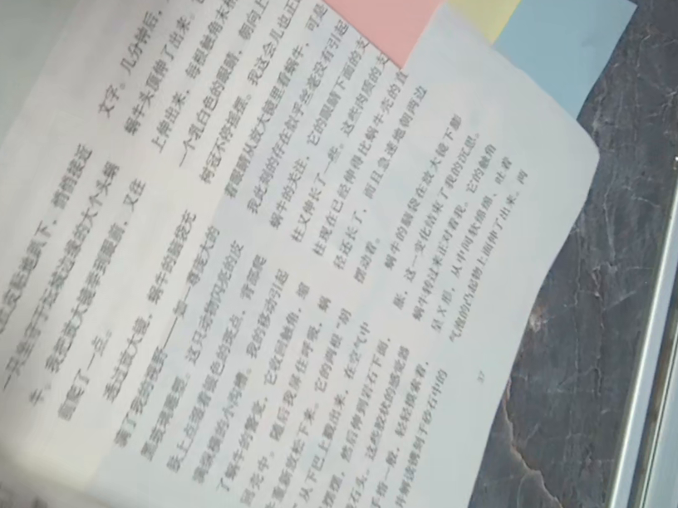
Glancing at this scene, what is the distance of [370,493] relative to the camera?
0.629 ft

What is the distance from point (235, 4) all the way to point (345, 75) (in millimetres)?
40

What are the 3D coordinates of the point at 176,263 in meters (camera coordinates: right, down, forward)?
(-0.044, 0.003, 0.148)

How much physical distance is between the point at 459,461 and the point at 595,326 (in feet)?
0.256

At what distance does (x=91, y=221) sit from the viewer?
0.440 ft

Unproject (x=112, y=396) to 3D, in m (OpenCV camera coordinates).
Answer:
(-0.059, 0.036, 0.139)

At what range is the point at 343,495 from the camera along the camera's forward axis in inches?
7.30

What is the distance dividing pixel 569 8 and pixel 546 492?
16.6 centimetres

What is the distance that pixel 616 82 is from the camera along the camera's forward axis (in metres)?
0.253

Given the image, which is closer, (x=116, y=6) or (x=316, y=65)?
(x=116, y=6)

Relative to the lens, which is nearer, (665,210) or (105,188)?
(105,188)

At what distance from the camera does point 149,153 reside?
144 mm

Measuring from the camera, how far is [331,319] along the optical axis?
17.9 centimetres

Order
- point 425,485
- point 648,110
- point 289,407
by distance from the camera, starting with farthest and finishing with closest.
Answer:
point 648,110, point 425,485, point 289,407

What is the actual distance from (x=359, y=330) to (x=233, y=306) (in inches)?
1.74

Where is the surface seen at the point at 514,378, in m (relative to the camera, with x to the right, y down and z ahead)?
(0.058, 0.041, 0.231)

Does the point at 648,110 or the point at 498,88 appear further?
the point at 648,110

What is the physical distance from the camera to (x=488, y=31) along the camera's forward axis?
212 millimetres

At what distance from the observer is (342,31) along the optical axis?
0.177m

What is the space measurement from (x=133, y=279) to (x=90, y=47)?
5.9cm

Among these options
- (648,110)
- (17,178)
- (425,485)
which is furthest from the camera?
(648,110)

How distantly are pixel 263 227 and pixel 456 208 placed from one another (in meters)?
0.072

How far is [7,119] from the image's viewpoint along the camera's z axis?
121mm
